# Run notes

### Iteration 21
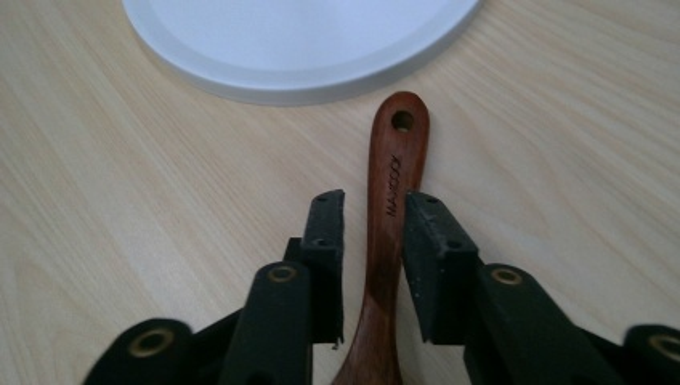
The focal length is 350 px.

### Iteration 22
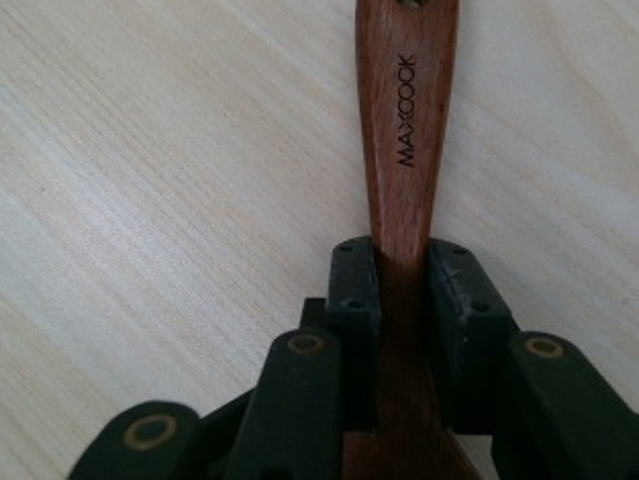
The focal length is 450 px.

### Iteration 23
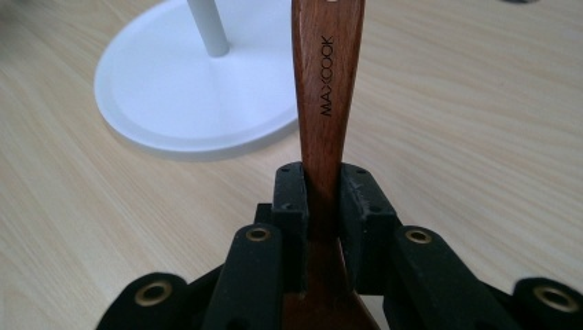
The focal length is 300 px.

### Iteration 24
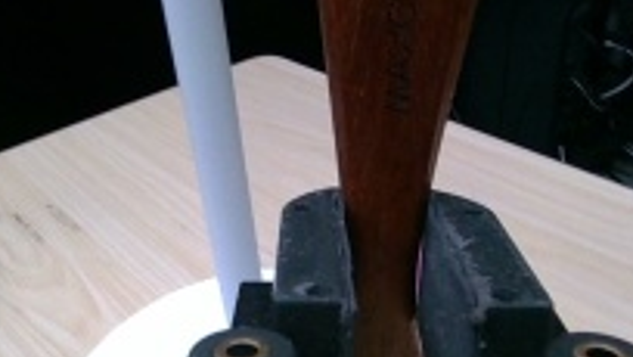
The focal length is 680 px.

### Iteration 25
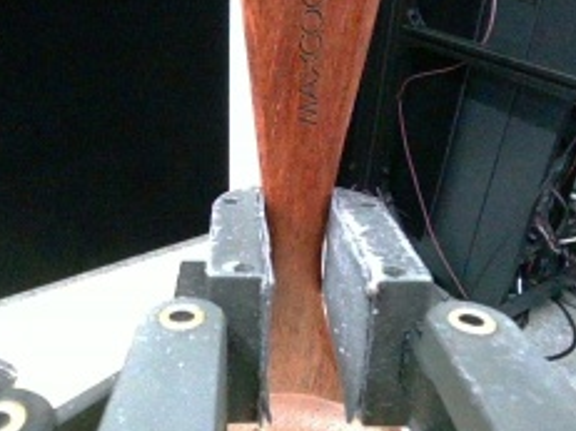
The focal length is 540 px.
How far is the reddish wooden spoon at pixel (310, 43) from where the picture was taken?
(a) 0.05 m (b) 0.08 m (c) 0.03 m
(b) 0.08 m
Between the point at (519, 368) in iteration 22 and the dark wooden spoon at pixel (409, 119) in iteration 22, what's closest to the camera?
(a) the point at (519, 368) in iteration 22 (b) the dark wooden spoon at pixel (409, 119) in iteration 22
(a) the point at (519, 368) in iteration 22
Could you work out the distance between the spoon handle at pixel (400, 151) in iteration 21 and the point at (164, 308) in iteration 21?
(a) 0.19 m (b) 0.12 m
(b) 0.12 m
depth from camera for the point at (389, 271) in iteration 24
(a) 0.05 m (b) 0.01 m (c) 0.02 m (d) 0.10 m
(d) 0.10 m
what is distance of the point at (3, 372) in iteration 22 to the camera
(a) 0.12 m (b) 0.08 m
(a) 0.12 m
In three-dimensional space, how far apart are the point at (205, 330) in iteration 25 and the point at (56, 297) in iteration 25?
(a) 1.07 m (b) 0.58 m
(b) 0.58 m
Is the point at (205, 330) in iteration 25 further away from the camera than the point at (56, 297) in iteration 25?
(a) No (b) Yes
(a) No
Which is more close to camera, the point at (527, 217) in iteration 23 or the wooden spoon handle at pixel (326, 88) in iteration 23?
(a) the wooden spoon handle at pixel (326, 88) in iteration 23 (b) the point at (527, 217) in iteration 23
(a) the wooden spoon handle at pixel (326, 88) in iteration 23
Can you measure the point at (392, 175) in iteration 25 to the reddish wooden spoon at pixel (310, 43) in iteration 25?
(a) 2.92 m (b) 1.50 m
(b) 1.50 m
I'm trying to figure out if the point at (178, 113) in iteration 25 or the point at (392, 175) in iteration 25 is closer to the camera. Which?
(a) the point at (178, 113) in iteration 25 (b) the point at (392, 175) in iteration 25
(a) the point at (178, 113) in iteration 25
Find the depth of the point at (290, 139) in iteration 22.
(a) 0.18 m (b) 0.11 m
(b) 0.11 m
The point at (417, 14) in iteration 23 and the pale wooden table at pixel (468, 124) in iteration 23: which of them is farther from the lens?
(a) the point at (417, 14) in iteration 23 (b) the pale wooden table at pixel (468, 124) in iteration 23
(a) the point at (417, 14) in iteration 23
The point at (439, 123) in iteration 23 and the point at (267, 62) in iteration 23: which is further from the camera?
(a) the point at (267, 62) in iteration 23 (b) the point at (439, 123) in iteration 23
(a) the point at (267, 62) in iteration 23
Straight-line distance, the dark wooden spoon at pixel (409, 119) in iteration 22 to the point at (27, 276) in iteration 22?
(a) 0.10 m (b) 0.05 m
(a) 0.10 m
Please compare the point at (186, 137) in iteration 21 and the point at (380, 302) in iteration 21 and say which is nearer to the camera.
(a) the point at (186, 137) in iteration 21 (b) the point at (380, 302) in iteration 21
(b) the point at (380, 302) in iteration 21
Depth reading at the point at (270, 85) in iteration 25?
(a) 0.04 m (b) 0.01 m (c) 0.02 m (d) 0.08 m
(d) 0.08 m
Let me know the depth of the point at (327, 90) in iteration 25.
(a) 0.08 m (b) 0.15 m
(a) 0.08 m
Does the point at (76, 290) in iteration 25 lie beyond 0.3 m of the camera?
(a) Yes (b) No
(a) Yes
